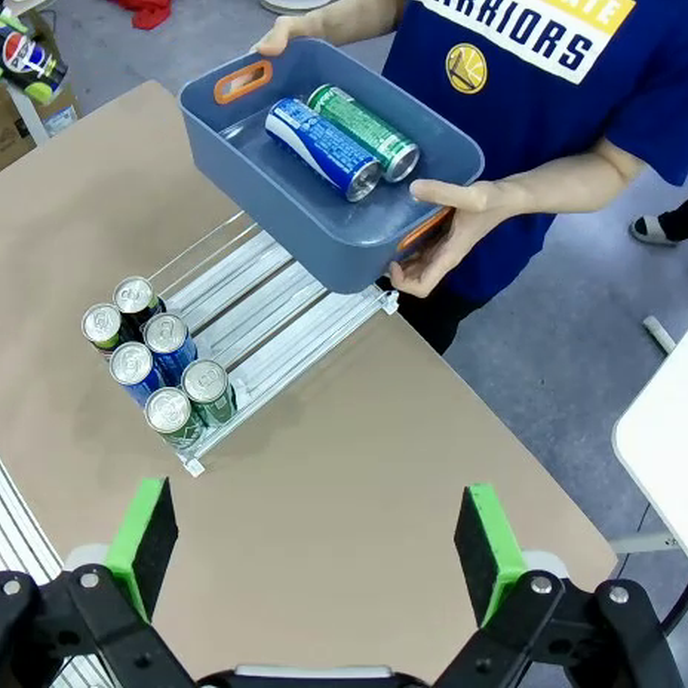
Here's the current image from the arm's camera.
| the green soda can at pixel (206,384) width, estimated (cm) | 4.6 |
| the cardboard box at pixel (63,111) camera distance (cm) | 183.5 |
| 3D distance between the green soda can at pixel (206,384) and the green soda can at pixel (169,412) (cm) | 5.2 |
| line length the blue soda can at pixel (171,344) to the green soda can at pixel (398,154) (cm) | 32.5 |
